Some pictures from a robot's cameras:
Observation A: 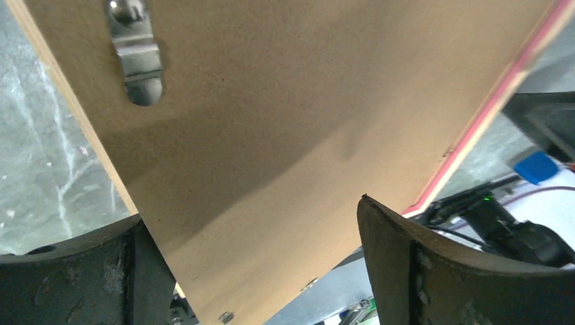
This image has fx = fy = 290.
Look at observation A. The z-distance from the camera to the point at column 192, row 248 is 13 centimetres.
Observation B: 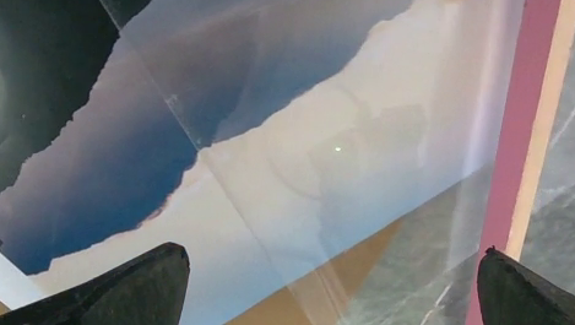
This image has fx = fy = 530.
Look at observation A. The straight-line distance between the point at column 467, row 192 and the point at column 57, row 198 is 55 centimetres.
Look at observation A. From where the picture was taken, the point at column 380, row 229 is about 11 centimetres away.
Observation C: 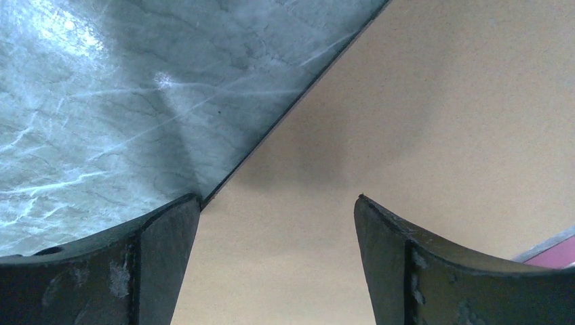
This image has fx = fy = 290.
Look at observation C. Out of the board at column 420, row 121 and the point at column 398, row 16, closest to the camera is the point at column 398, row 16.
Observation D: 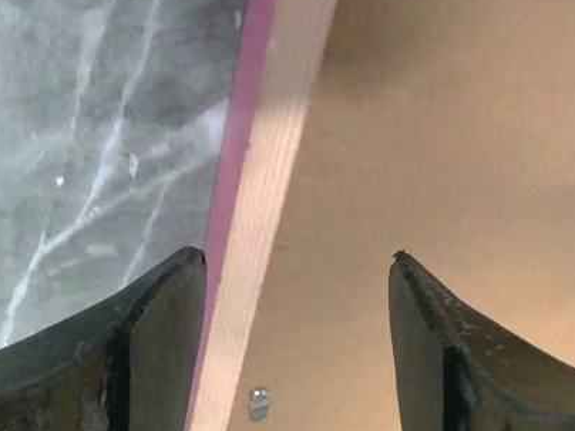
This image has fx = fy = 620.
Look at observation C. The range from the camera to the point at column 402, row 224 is 10 centimetres.
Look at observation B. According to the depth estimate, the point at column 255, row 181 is 26 centimetres from the camera.
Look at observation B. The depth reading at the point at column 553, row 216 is 38 centimetres.
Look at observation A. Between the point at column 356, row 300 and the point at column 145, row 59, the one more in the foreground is the point at column 145, row 59.
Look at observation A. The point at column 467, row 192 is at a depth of 49 centimetres.
